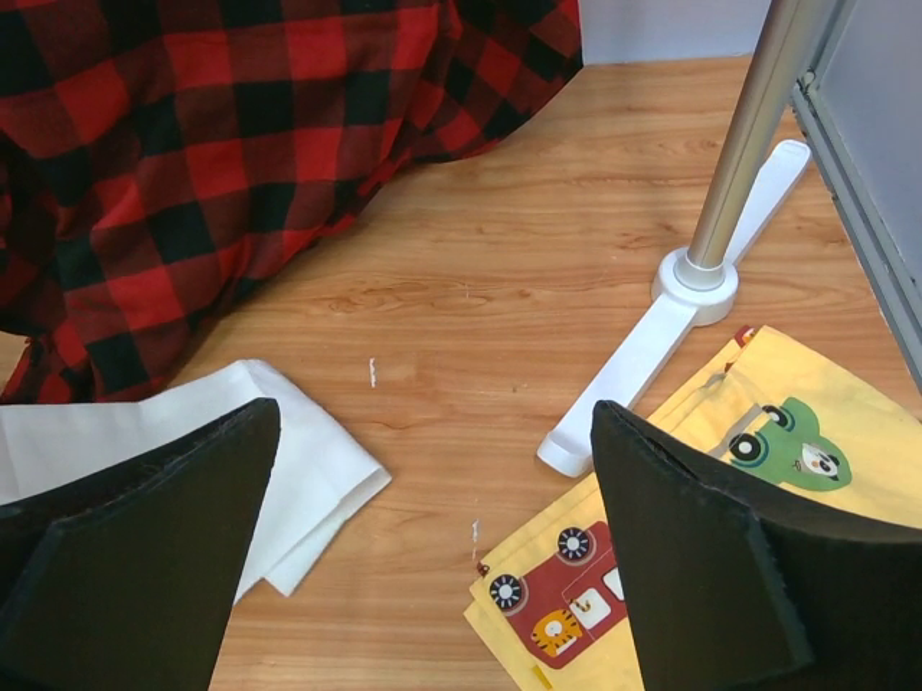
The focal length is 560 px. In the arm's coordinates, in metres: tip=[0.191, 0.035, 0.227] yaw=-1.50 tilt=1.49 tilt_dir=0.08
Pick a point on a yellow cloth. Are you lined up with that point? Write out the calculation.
Yellow cloth: pixel (772, 406)
Where the gripper would land if it went straight down: (486, 593)
Error right in the image ≈ 0.191 m
Error up in the image ≈ 0.106 m
Image right, in the arm's axes = (cos(yaw), sin(yaw)) = (cos(-1.50), sin(-1.50)) = (0.071, -0.997)
Image up, in the arm's axes = (-sin(yaw), cos(yaw)) = (0.997, 0.071)
Move = error right * image right + error up * image up = 0.191 * (0.071, -0.997) + 0.106 * (0.997, 0.071) = (0.119, -0.183) m
Target = tip + move = (0.191, 0.035) + (0.119, -0.183) = (0.310, -0.148) m
Distance to move = sqrt(0.119^2 + (-0.183)^2) = 0.218 m
Lined up (within 0.02 m)? 0.218 >= 0.02, so no
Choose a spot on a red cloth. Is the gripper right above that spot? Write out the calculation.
Red cloth: pixel (188, 140)
Where the gripper would land if it went straight down: (486, 593)
Error right in the image ≈ -0.191 m
Error up in the image ≈ 0.272 m
Image right, in the arm's axes = (cos(yaw), sin(yaw)) = (cos(-1.50), sin(-1.50)) = (0.071, -0.997)
Image up, in the arm's axes = (-sin(yaw), cos(yaw)) = (0.997, 0.071)
Move = error right * image right + error up * image up = -0.191 * (0.071, -0.997) + 0.272 * (0.997, 0.071) = (0.258, 0.210) m
Target = tip + move = (0.191, 0.035) + (0.258, 0.210) = (0.449, 0.245) m
Distance to move = sqrt(0.258^2 + 0.210^2) = 0.333 m
Lined up (within 0.02 m)? 0.333 >= 0.02, so no
